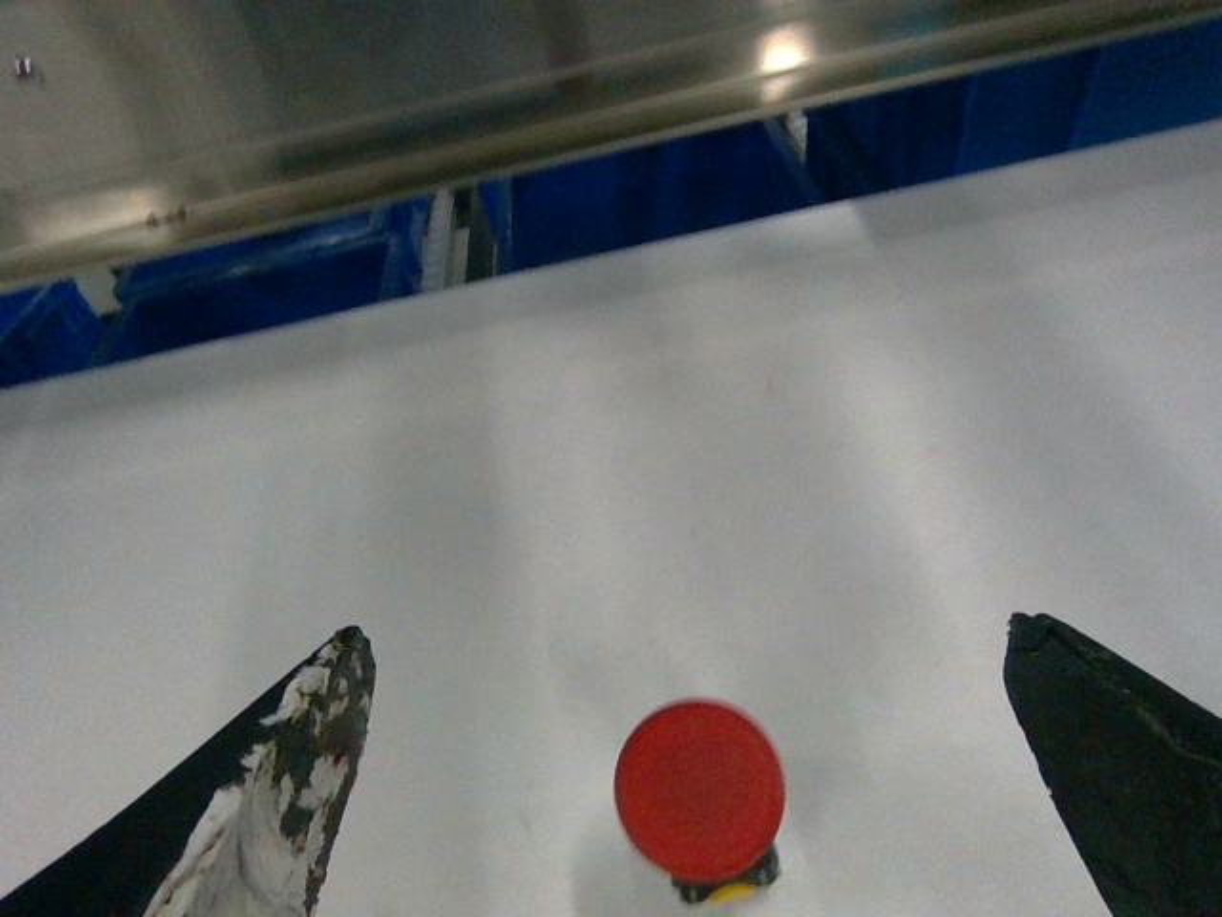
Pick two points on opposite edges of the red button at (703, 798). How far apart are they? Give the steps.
Real size ≈ 3.7 cm
Opposite edges: (620, 818), (783, 779)
Size in pixels = √((783 − 620)² + (818 − 779)²) = 168 px
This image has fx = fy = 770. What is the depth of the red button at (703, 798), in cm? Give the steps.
Depth = focal length × real size / size in pixels = 770 × 3.7 / 168 = 17.0 cm
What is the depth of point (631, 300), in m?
0.369
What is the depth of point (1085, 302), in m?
0.328
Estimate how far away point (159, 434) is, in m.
0.370
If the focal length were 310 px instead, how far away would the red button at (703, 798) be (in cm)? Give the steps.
Depth = focal length × real size / size in pixels = 310 × 3.7 / 168 = 6.8 cm
